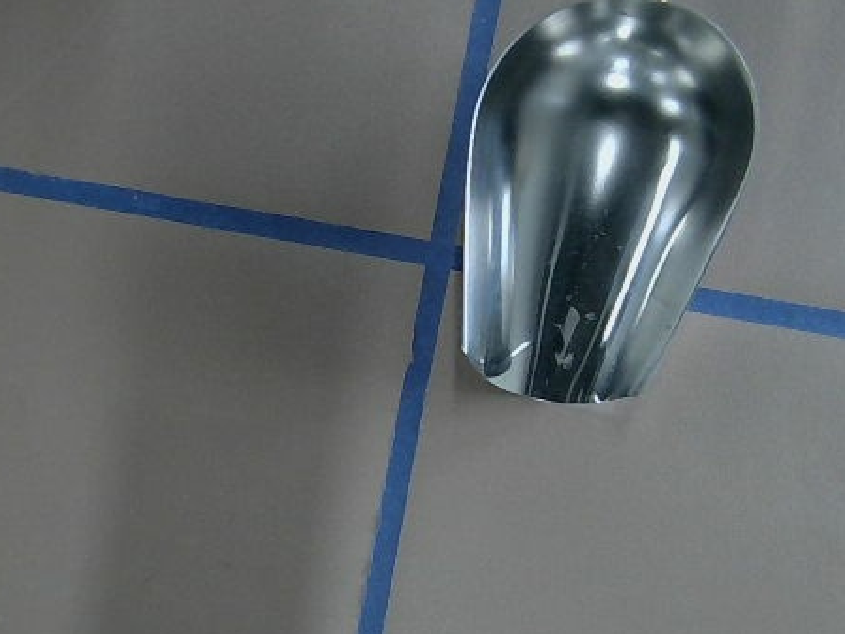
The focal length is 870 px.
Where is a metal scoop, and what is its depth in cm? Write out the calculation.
Pixel: (608, 192)
Endpoints: (470, 125), (748, 165)
Size in the image = √((748 − 470)² + (165 − 125)²) = 281 px
Real size ≈ 9.7 cm
Depth = focal length × real size / size in the image = 870 × 9.7 / 281 = 30.0 cm
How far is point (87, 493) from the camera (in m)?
0.357
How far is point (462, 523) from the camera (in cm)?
34.7
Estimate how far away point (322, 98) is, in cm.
35.0
